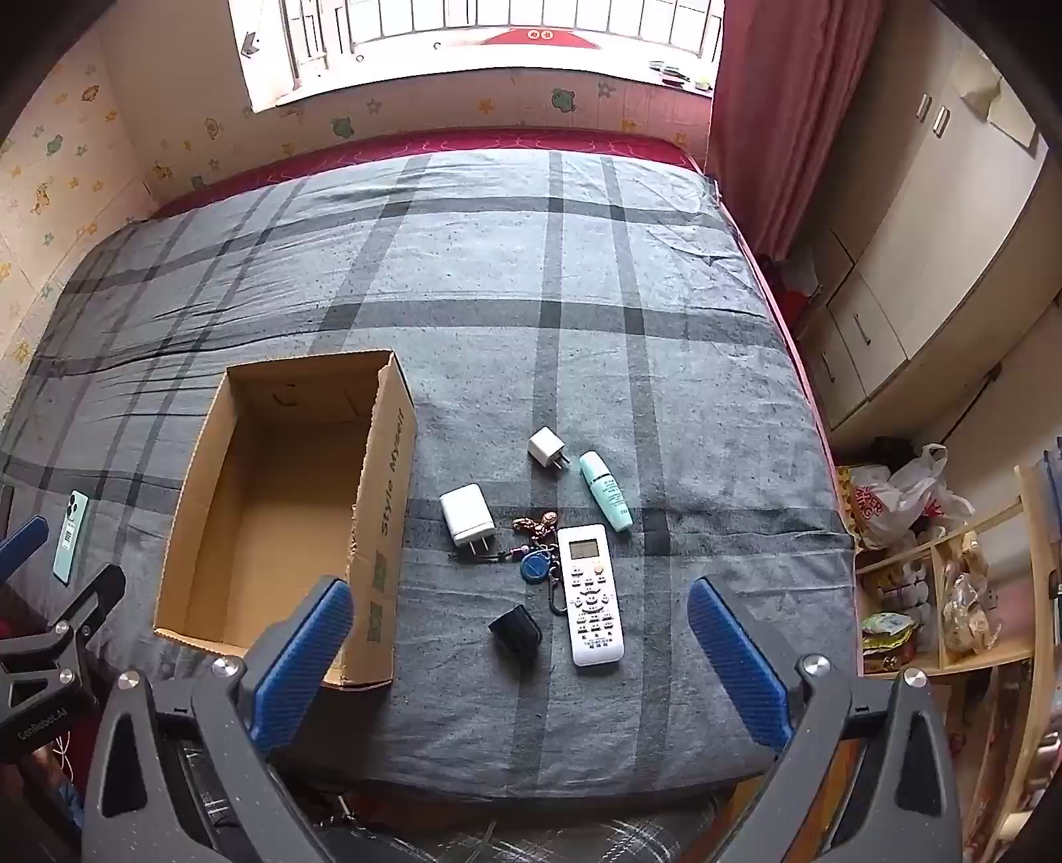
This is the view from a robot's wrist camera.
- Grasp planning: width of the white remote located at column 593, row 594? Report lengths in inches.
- roughly 1.9 inches
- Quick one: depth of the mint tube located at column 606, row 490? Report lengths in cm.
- roughly 40.2 centimetres
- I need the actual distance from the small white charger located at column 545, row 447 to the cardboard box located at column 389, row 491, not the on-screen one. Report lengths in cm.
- roughly 16.5 centimetres
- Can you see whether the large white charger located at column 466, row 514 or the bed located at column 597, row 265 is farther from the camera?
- the bed
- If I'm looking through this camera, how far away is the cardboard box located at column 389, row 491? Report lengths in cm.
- roughly 35.6 centimetres
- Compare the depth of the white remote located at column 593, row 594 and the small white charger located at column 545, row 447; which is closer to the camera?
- the white remote
